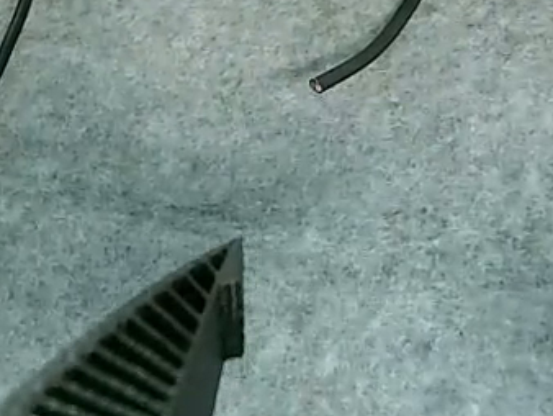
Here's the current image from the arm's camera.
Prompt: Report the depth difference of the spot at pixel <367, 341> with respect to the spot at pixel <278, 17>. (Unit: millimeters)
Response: -40

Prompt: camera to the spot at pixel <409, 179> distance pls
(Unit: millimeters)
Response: 227

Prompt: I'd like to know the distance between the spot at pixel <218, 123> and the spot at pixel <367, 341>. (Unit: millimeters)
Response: 85

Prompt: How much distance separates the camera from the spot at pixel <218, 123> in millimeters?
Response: 244

